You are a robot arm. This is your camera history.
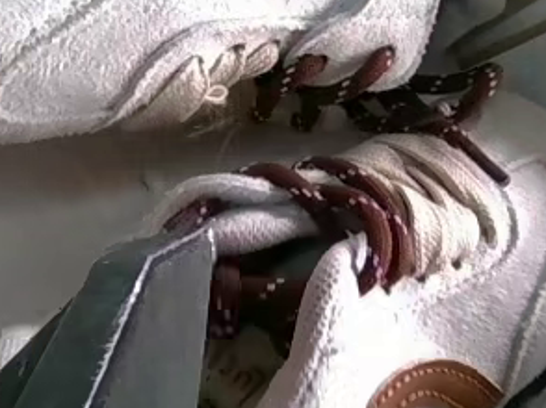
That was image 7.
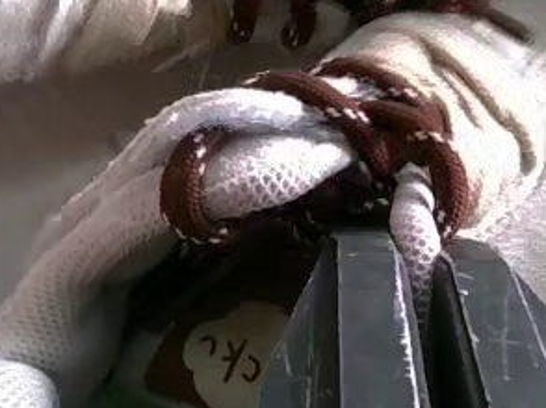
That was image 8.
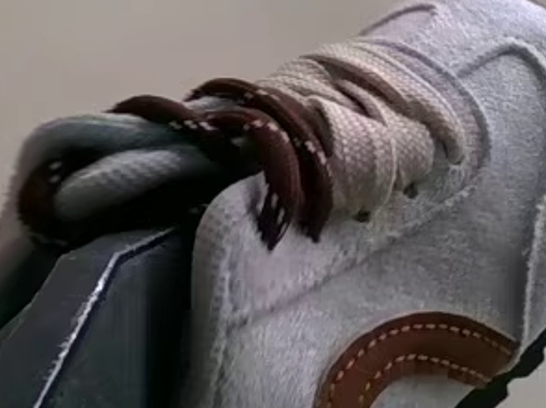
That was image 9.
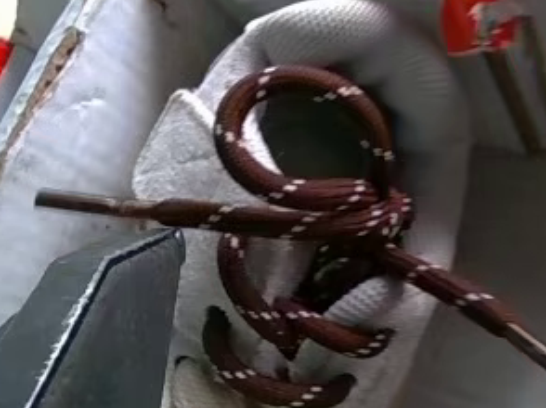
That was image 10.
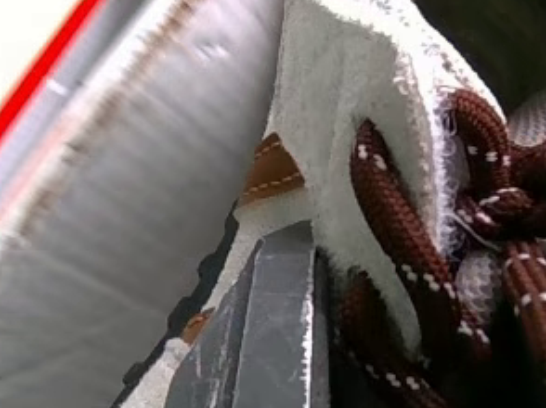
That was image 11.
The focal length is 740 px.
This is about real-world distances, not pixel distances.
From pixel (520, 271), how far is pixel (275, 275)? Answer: 2.5 centimetres
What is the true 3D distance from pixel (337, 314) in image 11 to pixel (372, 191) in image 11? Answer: 1.4 centimetres
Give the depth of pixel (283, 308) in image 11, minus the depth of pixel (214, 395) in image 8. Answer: -3.3 centimetres
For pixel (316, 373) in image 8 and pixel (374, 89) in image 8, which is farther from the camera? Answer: pixel (374, 89) in image 8
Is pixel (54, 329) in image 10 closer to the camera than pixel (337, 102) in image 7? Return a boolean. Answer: true
